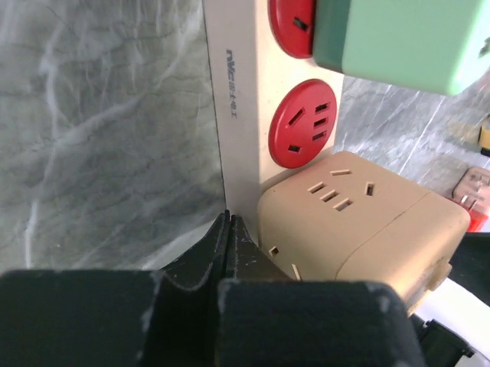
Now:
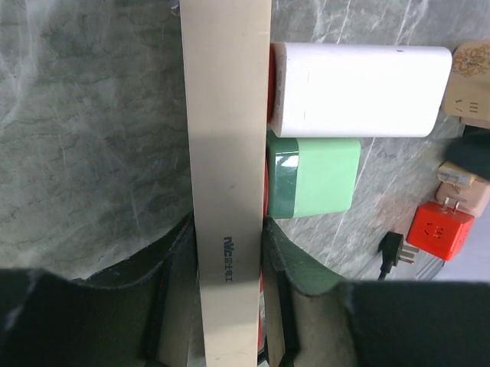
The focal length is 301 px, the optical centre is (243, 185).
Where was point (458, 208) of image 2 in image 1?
[474, 206]
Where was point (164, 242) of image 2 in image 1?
on the gripper
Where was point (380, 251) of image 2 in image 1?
hidden
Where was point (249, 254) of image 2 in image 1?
moved
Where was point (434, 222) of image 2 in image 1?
hidden
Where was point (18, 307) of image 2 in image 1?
on the gripper
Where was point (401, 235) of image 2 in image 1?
hidden
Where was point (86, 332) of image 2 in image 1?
on the gripper
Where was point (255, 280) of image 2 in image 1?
moved
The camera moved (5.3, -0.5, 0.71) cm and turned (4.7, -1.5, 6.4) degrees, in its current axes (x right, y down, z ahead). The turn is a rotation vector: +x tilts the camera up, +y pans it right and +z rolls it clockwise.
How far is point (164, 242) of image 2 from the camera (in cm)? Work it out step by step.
In image 1: it moves with the camera, so can't triangulate
Depth by eye ≈ 10.3 cm
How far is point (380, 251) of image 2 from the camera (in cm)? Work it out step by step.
In image 1: hidden, so can't triangulate
Depth by eye ≈ 39.1 cm
